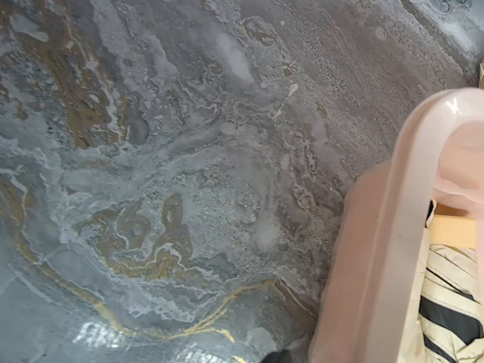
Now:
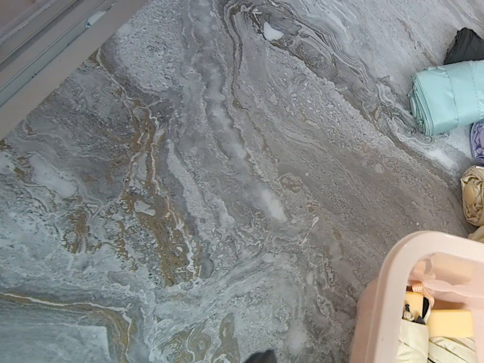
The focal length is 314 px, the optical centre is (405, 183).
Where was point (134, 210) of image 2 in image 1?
[10, 27]
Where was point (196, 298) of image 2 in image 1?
[126, 169]
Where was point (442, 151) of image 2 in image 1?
[460, 26]
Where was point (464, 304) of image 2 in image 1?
[468, 212]
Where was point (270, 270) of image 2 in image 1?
[230, 145]
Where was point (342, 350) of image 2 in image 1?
[324, 250]
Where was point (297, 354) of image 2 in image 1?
[267, 250]
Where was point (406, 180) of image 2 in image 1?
[413, 55]
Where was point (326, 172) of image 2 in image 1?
[310, 25]
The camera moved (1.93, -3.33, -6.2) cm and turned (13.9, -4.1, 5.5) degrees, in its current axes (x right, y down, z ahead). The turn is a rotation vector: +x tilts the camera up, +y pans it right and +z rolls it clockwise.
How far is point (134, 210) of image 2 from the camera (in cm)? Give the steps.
Same point in image 1: (10, 27)
Lens distortion: small, but non-square pixels can throw off triangulation
Depth ≈ 24.9 cm
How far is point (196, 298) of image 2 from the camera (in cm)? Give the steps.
Same point in image 1: (126, 169)
Lens distortion: small, but non-square pixels can throw off triangulation
Depth ≈ 24.9 cm
